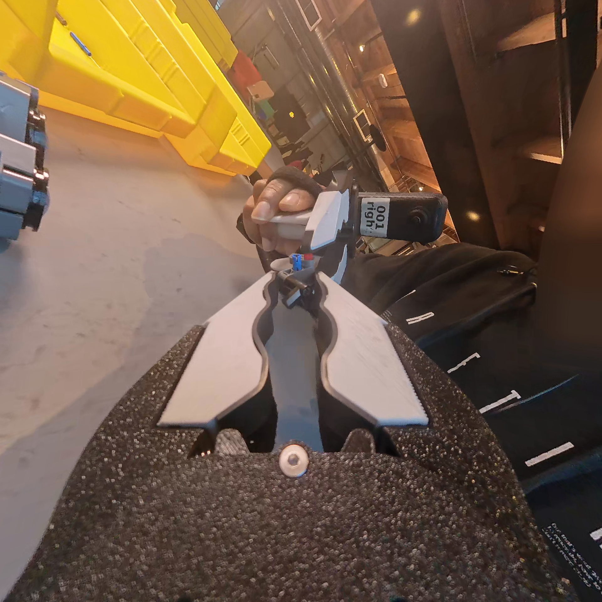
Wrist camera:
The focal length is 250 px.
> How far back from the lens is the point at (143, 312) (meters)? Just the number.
0.165
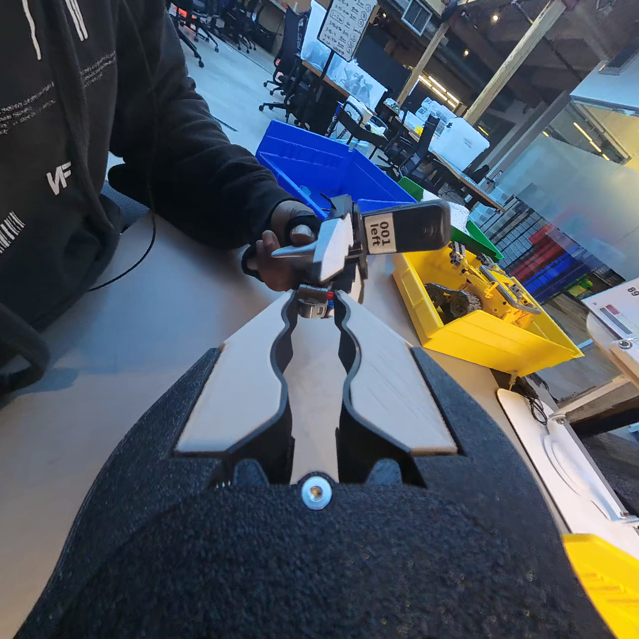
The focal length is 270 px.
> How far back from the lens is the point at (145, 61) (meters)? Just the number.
0.234
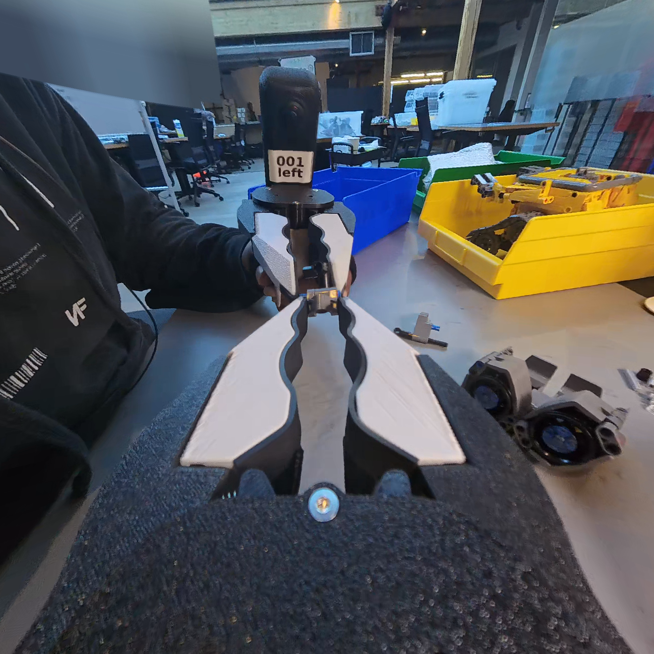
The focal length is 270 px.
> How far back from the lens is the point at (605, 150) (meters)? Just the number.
3.808
